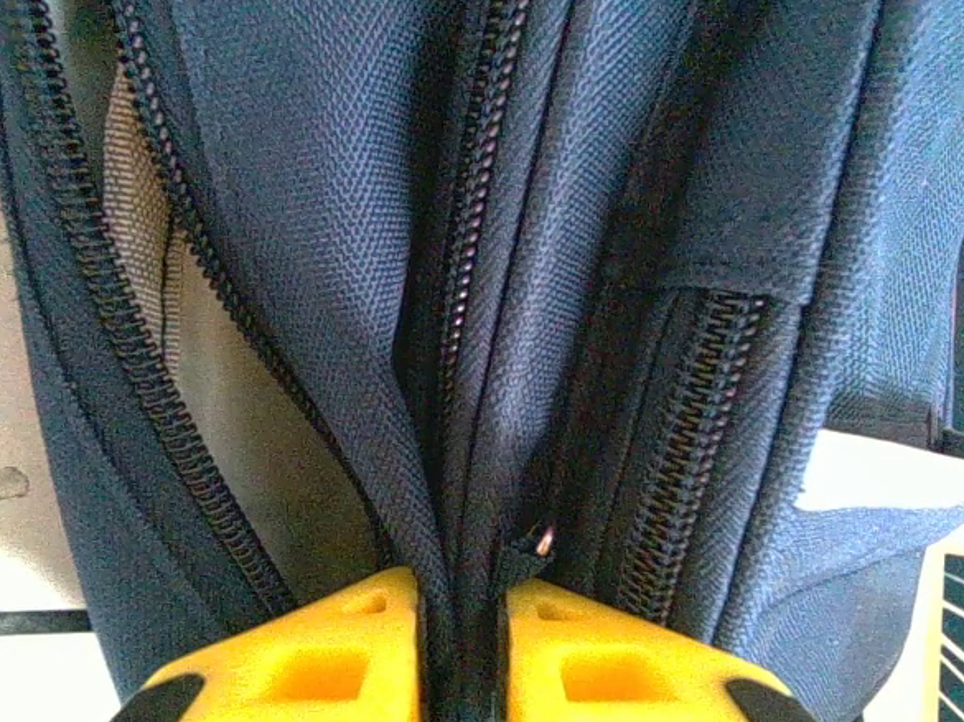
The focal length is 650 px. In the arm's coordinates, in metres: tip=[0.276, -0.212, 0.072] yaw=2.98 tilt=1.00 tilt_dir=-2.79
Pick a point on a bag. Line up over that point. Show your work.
Bag: pixel (491, 281)
Where the gripper would land: (463, 608)
Gap right in the image ≈ -0.008 m, ignoring height (the point only appears right of the landing spot because of the viewpoint)
Gap up in the image ≈ 0.046 m
Image right, in the arm's axes = (cos(yaw), sin(yaw)) = (cos(2.98), sin(2.98)) = (-0.987, 0.161)
Image up, in the arm's axes = (-sin(yaw), cos(yaw)) = (-0.161, -0.987)
Move = gap right × image right + gap up × image up = -0.008 × (-0.987, 0.161) + 0.046 × (-0.161, -0.987) = (0.000, -0.047) m
New position = tip + move = (0.276, -0.212) + (0.000, -0.047) = (0.276, -0.259) m
Length of the move = √(0.000² + (-0.047)²) = 0.047 m
Lined up already (within 0.02 m)? 0.047 ≥ 0.02, so no
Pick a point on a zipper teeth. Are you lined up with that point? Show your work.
Zipper teeth: pixel (714, 363)
Where the gripper would land: (463, 608)
Gap right in the image ≈ 0.005 m
Gap up in the image ≈ 0.036 m
Image right, in the arm's axes = (cos(yaw), sin(yaw)) = (cos(2.98), sin(2.98)) = (-0.987, 0.161)
Image up, in the arm's axes = (-sin(yaw), cos(yaw)) = (-0.161, -0.987)
Move = gap right × image right + gap up × image up = 0.005 × (-0.987, 0.161) + 0.036 × (-0.161, -0.987) = (-0.011, -0.035) m
New position = tip + move = (0.276, -0.212) + (-0.011, -0.035) = (0.265, -0.247) m
Length of the move = √((-0.011)² + (-0.035)²) = 0.037 m
Lined up (within 0.02 m)? 0.037 ≥ 0.02, so no
